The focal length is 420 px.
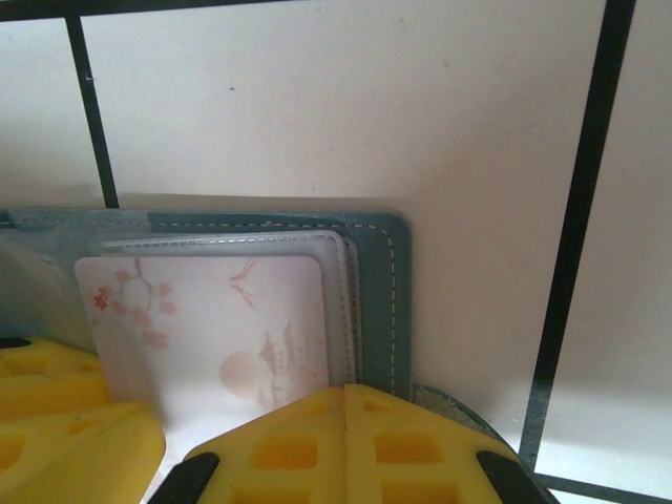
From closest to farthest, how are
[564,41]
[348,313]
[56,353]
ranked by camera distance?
[564,41], [348,313], [56,353]

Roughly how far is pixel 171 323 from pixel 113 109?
49 mm

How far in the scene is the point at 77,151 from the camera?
0.10 metres

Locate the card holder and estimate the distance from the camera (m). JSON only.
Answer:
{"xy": [380, 299], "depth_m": 0.086}

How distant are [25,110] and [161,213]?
0.133 feet

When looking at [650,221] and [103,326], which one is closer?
[650,221]

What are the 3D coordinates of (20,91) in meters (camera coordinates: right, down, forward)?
(-0.072, -0.038, 0.094)

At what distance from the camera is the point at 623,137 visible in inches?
2.61

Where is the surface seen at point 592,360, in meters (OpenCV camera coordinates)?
(0.051, 0.020, 0.081)

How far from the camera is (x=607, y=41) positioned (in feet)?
0.20

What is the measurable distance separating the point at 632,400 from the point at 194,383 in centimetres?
9.4

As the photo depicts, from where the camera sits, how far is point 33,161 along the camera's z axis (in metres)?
0.10

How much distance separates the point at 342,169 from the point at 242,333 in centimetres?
4.1

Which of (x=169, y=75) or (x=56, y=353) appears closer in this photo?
(x=169, y=75)

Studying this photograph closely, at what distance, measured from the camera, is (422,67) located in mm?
71

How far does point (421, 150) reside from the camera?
75 millimetres

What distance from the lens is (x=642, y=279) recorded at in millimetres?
73

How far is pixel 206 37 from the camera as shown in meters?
0.08
